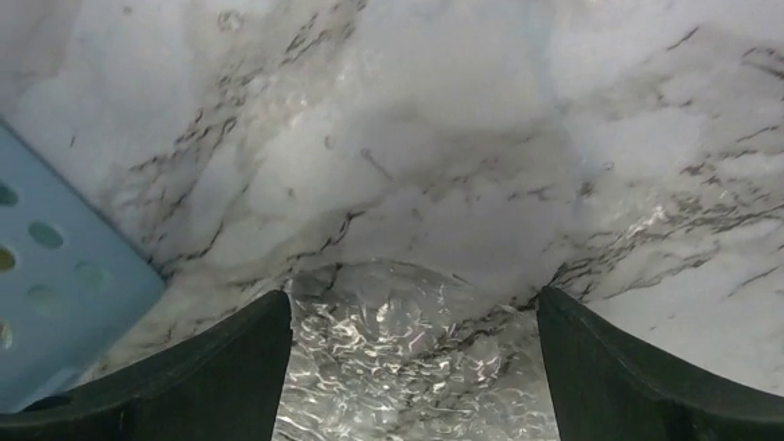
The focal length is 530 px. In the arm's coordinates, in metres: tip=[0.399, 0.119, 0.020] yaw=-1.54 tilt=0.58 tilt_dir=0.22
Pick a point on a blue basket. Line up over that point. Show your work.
Blue basket: pixel (75, 287)
Where the gripper would land: (417, 293)
Error right in the image ~ -0.083 m
Error up in the image ~ 0.013 m
Image right, in the arm's axes = (cos(yaw), sin(yaw)) = (cos(-1.54), sin(-1.54)) = (0.031, -1.000)
Image up, in the arm's axes = (-sin(yaw), cos(yaw)) = (1.000, 0.031)
Move = error right * image right + error up * image up = -0.083 * (0.031, -1.000) + 0.013 * (1.000, 0.031) = (0.010, 0.083) m
New position = tip + move = (0.399, 0.119) + (0.010, 0.083) = (0.409, 0.202) m
Distance to move = sqrt(0.010**2 + 0.083**2) = 0.084 m
Lined up to begin with (within 0.02 m)? 0.084 >= 0.02, so no
